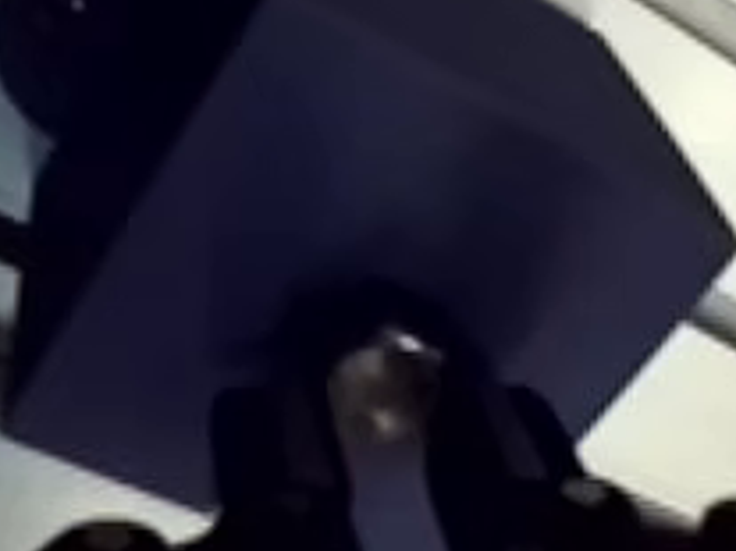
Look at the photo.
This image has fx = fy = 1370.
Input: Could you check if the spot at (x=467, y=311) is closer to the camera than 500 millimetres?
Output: yes
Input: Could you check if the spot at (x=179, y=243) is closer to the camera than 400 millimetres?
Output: yes
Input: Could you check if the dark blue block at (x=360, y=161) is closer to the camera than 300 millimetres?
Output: yes
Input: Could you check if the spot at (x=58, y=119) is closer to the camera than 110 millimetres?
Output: no
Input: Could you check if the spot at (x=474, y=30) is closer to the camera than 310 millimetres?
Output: yes
